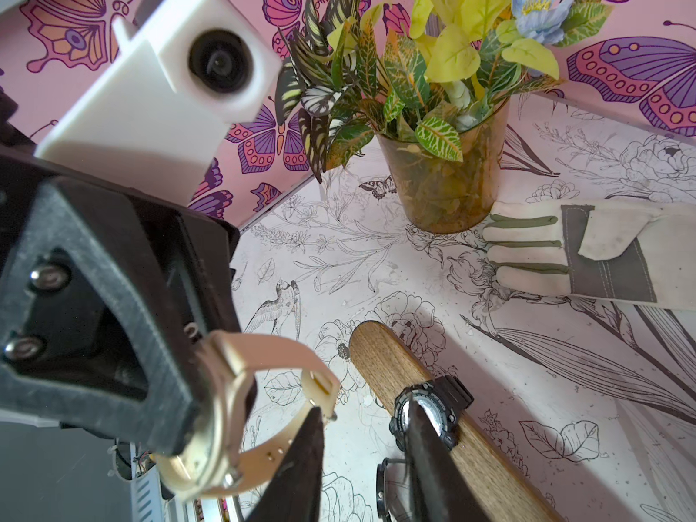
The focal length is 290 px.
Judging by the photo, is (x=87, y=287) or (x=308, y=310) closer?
(x=87, y=287)

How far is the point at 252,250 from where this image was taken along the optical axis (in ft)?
1.842

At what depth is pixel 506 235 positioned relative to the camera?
14.97 inches

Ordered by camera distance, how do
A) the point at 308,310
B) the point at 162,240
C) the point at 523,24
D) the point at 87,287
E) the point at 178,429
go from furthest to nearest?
the point at 308,310 → the point at 523,24 → the point at 162,240 → the point at 87,287 → the point at 178,429

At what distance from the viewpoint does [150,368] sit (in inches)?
2.79

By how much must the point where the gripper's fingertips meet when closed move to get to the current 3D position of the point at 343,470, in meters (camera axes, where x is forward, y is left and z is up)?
(0.229, 0.010, -0.164)

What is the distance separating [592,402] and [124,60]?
0.404 meters

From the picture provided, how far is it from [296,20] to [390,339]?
0.525m

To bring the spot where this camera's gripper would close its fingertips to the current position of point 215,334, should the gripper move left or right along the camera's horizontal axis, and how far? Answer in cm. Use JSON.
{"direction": "left", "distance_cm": 4.1}

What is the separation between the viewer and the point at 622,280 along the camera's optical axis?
1.010 ft

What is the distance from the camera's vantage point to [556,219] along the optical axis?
364 mm

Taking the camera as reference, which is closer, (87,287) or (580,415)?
(87,287)

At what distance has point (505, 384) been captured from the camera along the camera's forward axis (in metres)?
0.308

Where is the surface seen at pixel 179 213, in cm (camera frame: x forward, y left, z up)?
(12.0, 6.6, 1.8)

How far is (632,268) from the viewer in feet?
1.017

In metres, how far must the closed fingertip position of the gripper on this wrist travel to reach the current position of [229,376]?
0.046

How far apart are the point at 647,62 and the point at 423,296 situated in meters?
0.433

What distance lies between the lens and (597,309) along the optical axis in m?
0.309

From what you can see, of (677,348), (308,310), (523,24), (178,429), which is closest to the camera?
(178,429)

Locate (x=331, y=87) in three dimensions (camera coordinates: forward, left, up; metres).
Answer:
(0.291, 0.016, 0.161)

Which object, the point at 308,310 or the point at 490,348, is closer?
the point at 490,348

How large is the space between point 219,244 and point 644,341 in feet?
1.296

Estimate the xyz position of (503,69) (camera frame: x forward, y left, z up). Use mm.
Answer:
(280, -154, 177)

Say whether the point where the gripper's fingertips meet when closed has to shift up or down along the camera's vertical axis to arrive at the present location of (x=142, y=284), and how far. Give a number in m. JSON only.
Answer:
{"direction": "up", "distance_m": 0.043}

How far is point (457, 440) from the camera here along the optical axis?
8.81 inches

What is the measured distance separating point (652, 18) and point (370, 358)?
1.743 feet

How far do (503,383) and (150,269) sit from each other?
337mm
